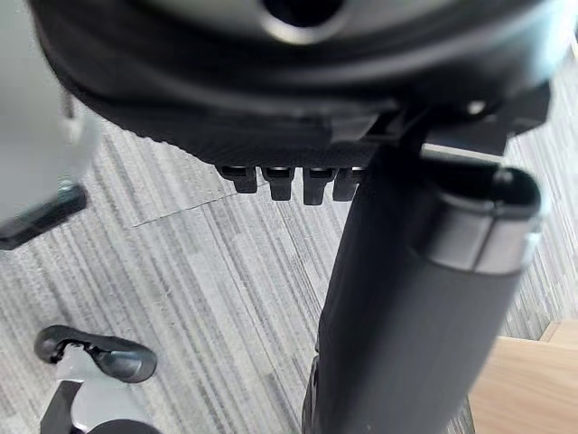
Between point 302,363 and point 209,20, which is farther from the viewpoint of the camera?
point 302,363

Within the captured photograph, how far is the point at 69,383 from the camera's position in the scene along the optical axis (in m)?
0.365

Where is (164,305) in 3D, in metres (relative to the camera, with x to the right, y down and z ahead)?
(-0.275, 0.149, 0.546)

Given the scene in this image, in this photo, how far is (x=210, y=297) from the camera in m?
0.588

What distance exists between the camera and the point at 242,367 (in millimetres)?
607

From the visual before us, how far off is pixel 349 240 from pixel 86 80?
52 mm

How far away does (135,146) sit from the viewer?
0.548 metres

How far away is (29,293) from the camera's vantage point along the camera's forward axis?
0.456 m

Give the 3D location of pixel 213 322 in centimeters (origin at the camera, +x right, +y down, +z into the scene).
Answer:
(-18.9, 19.7, 58.6)

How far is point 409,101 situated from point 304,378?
2.449 ft

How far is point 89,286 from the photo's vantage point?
496 millimetres

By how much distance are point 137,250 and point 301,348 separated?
0.441 meters

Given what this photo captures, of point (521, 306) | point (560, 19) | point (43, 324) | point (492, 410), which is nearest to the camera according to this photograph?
point (560, 19)

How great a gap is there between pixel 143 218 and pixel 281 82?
59.4cm

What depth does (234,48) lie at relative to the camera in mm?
36

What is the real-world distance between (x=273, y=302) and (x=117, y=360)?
12.52 inches

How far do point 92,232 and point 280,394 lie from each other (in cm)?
53.3

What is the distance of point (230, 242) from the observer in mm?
621

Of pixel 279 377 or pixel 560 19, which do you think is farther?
pixel 279 377

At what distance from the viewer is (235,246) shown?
0.626 metres

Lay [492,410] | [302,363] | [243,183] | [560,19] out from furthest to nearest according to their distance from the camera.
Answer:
1. [492,410]
2. [302,363]
3. [243,183]
4. [560,19]

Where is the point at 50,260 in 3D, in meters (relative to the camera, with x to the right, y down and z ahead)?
(-0.441, 0.052, 0.472)

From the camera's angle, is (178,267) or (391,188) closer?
(391,188)
